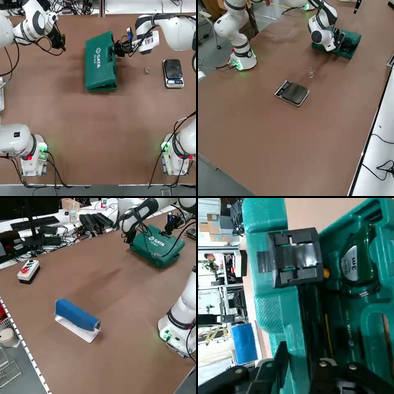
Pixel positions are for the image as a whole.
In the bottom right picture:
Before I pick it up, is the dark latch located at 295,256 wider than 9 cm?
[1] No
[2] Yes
[1] No
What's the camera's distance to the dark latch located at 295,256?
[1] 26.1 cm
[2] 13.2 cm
[2] 13.2 cm
